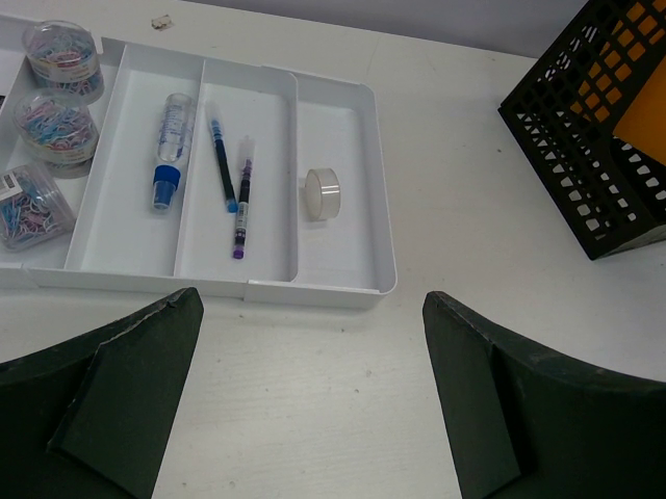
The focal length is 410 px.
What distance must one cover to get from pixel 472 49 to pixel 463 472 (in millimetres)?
707

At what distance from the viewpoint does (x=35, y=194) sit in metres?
0.306

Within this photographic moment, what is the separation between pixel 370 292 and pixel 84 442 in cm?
29.3

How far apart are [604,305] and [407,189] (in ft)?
0.900

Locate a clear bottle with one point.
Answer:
[172, 140]

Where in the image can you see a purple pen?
(241, 198)

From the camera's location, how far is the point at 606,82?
466mm

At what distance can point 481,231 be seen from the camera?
19.13 inches

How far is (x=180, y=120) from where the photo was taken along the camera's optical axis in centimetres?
40.1

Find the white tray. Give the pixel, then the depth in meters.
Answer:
(333,294), 0.360 meters

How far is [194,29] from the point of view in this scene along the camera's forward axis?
510 millimetres

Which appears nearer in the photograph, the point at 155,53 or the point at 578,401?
the point at 578,401

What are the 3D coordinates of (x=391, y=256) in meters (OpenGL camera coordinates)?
(0.063, -0.003, -0.389)

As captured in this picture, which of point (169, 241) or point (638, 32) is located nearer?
point (169, 241)

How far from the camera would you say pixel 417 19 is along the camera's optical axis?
2.034ft

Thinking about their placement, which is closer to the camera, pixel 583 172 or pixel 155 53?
pixel 155 53

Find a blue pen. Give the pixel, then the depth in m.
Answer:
(220, 161), 0.417 m

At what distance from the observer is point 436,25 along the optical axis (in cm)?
63.4

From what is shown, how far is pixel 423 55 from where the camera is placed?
61.5 centimetres

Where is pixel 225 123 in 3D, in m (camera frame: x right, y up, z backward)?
(-0.110, 0.144, -0.449)

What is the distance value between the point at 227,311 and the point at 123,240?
11.2 centimetres
